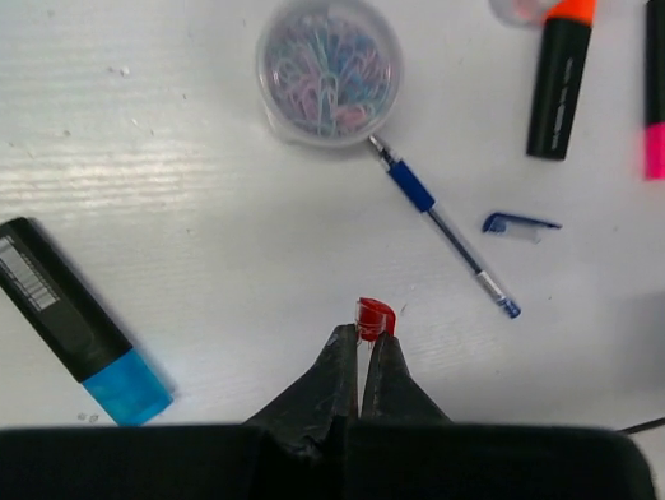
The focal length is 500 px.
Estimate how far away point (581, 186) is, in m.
0.297
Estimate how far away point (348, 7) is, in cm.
19.2
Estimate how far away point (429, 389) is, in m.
0.287
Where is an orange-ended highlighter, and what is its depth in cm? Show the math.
Location: (568, 24)
Opposite edges: (538, 62), (582, 70)
Apparent span = √((582 - 538)² + (70 - 62)²) = 45 px
Physical span ≈ 2.4 cm
Distance = focal length × physical span / apparent span = 500 × 2.4 / 45 = 26.7 cm
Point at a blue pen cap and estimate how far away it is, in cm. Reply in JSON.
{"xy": [126, 388], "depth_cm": 22.4}
